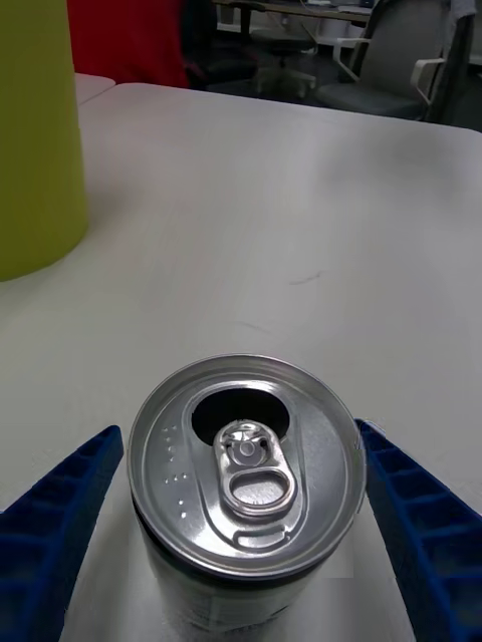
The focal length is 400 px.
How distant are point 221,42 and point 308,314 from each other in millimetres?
3035

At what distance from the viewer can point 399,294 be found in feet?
0.982

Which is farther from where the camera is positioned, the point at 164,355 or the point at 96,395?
the point at 164,355

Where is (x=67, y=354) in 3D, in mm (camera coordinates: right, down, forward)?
(-102, 19, 234)

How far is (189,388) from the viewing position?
0.098 m

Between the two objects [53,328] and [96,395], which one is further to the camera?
[53,328]

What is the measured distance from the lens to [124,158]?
0.441 metres

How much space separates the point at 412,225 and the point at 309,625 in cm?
34.2

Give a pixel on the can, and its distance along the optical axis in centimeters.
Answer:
[247, 466], 8.5 centimeters

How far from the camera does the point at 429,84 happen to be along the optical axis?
2.112m

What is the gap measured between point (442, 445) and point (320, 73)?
4.185 m

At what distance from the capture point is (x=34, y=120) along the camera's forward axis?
0.765ft

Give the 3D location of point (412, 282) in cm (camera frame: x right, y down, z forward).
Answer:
(13.7, -3.2, 31.2)

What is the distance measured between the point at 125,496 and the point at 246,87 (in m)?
3.833

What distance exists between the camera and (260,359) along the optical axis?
106mm

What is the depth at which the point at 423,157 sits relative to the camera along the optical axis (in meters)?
0.513

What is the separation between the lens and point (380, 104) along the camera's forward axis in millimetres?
2145

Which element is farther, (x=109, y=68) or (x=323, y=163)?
(x=109, y=68)
